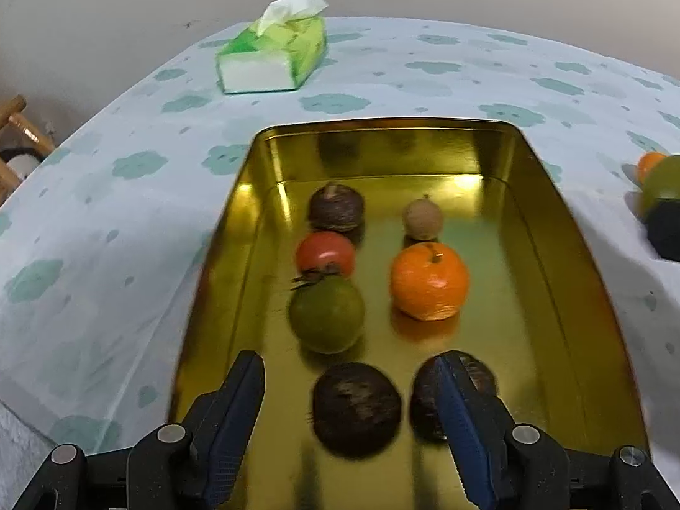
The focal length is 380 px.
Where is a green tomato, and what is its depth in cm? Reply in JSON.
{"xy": [325, 309], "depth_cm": 16.8}
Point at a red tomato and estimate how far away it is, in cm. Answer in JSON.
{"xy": [318, 250], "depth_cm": 19.3}
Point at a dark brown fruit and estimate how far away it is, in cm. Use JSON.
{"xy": [356, 404], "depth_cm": 14.0}
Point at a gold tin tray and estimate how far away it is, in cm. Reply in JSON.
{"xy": [536, 317], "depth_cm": 18.8}
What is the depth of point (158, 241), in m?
0.248
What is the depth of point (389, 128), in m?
0.237
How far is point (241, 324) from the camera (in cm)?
19.8
